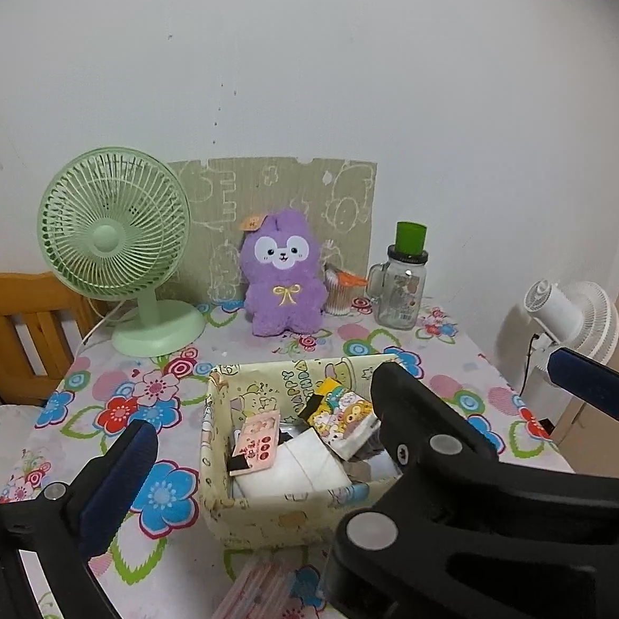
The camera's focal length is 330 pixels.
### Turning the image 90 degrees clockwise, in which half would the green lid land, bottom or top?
bottom

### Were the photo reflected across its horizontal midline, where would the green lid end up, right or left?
right

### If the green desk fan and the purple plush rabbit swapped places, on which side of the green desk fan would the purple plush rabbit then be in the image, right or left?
left

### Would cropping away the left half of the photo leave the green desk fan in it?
no

